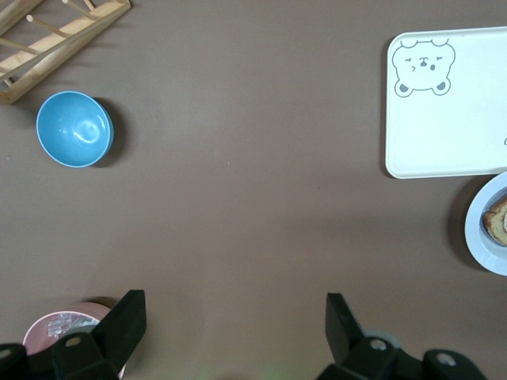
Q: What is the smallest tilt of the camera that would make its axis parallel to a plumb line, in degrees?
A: 9 deg
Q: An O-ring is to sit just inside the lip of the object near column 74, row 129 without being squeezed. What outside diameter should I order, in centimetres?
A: 12.4 centimetres
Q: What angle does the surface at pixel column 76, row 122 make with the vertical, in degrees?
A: 73 deg
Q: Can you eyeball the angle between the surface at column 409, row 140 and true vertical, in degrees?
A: 89 deg
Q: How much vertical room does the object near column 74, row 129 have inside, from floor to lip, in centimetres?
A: 3.8 centimetres
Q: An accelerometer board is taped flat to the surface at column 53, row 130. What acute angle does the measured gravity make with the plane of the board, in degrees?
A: 43 deg
